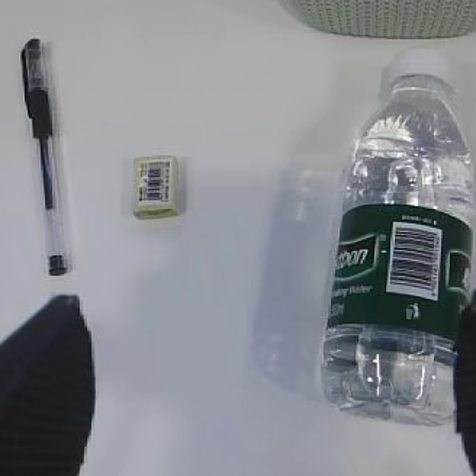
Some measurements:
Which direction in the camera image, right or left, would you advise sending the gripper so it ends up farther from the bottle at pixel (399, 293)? left
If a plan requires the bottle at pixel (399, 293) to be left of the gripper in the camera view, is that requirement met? no
